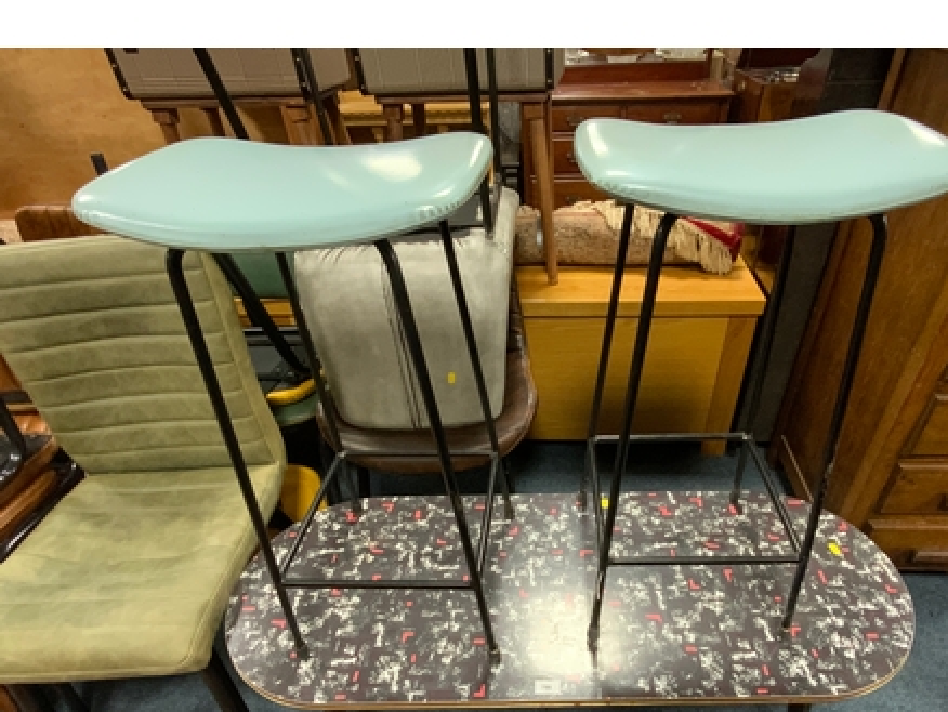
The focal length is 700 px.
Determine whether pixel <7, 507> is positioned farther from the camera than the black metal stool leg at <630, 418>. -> yes
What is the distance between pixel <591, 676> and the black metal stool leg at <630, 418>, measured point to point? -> approximately 48 centimetres
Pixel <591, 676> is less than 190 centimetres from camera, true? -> yes
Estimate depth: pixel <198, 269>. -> approximately 125 centimetres
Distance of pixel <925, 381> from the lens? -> approximately 137 centimetres
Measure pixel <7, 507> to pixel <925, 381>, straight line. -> approximately 185 centimetres
